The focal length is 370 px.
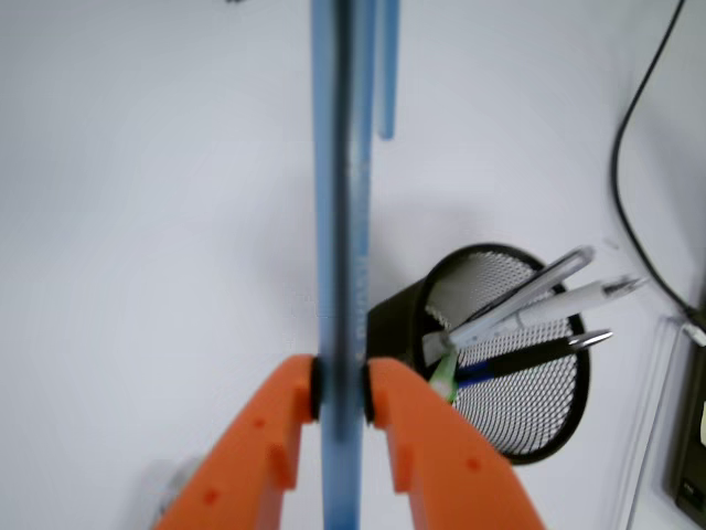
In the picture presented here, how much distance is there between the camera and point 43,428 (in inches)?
6.99

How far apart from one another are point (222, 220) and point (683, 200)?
1.587 feet

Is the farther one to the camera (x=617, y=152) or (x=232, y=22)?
(x=617, y=152)

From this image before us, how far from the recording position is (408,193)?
0.950 ft

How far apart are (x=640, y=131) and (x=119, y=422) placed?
545mm

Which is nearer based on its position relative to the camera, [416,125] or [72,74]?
[72,74]

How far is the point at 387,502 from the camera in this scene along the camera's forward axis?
223 mm

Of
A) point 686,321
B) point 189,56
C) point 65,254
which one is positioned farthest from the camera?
point 686,321

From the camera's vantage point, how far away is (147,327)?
20.5cm

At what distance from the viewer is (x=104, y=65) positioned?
0.233 metres

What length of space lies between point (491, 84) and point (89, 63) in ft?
1.037

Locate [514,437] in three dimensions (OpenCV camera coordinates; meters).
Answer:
(0.070, 0.078, 0.176)

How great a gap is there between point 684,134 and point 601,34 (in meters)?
0.158

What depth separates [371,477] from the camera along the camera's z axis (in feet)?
0.736

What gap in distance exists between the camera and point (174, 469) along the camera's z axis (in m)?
0.191

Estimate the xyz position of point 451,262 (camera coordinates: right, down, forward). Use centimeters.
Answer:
(3.8, -0.4, 16.7)

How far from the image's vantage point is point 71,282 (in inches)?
7.81

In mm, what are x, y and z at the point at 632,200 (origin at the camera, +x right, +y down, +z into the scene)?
(274, -73, 387)

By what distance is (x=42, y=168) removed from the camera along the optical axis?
0.683 ft

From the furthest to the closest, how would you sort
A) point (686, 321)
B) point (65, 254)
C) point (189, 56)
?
point (686, 321) > point (189, 56) > point (65, 254)

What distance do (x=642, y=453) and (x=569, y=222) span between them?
0.199 meters

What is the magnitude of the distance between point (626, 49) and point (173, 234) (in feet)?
1.797

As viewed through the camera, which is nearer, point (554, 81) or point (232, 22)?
point (232, 22)
